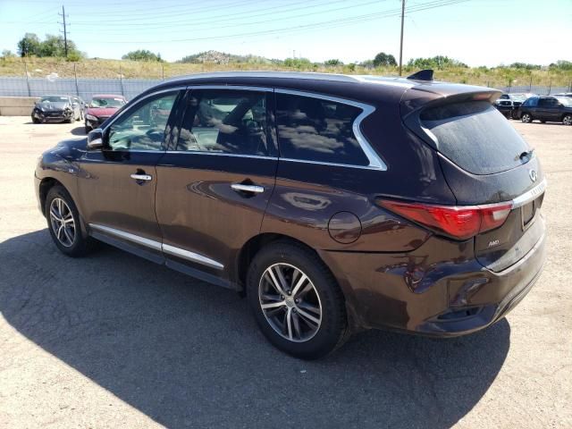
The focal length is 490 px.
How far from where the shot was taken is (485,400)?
116 inches

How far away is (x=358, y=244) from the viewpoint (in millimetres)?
2877

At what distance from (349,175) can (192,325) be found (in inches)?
71.9

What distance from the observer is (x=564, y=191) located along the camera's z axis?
849 cm

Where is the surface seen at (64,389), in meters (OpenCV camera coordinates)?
(-1.39, 1.10, 3.05)

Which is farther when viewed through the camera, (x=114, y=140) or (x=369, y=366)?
(x=114, y=140)

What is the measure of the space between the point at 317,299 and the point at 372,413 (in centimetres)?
77

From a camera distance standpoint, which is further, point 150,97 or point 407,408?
point 150,97

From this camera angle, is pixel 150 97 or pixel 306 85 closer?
pixel 306 85

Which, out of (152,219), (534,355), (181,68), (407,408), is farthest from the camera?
(181,68)

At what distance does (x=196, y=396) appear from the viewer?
298cm

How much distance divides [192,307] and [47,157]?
2526 millimetres

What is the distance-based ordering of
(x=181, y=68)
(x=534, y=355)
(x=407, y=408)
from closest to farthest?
(x=407, y=408)
(x=534, y=355)
(x=181, y=68)

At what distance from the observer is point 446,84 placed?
3.38 meters

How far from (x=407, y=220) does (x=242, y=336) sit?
1.66m

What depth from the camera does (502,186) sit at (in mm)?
2896

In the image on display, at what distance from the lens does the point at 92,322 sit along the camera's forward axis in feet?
12.7

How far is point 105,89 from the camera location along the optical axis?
36812 millimetres

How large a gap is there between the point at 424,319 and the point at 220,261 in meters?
1.59

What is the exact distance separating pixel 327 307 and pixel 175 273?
2.25m

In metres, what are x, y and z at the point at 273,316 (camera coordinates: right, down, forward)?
(-0.09, 0.74, 3.51)

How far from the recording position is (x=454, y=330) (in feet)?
9.12

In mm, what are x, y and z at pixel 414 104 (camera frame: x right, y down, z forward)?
(768, -661, 2914)
